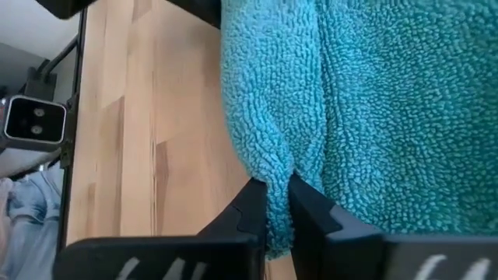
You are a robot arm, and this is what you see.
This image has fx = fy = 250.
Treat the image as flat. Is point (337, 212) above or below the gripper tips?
Below

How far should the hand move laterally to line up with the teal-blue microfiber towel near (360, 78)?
Right 4.0 cm

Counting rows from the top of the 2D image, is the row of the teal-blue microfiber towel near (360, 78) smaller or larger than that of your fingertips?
Smaller

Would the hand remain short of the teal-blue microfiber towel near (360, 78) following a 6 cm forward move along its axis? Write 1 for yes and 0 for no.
0

